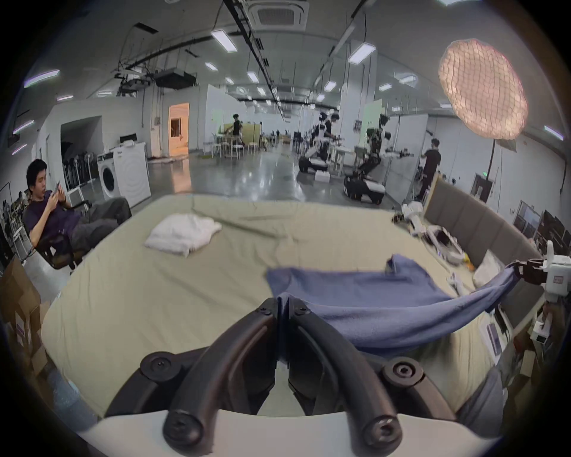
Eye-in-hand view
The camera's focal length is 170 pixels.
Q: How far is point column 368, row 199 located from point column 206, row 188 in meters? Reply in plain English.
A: Straight-line distance, point column 368, row 199 to point column 206, row 188: 2.64m.
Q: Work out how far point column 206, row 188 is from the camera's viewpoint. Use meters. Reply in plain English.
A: The distance between the lens and point column 206, row 188 is 2.48m.
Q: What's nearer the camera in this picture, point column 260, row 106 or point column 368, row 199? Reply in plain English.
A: Of point column 260, row 106 and point column 368, row 199, the shallower in depth is point column 368, row 199.
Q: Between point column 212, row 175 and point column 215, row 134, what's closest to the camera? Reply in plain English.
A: From the camera's viewpoint, the closer of point column 212, row 175 and point column 215, row 134 is point column 212, row 175.
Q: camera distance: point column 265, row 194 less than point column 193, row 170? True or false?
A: true
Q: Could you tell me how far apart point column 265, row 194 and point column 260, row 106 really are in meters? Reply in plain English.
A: The straight-line distance between point column 265, row 194 and point column 260, row 106 is 5.35m.
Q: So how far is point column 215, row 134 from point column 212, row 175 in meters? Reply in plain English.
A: The straight-line distance between point column 215, row 134 and point column 212, row 175 is 3.76m.
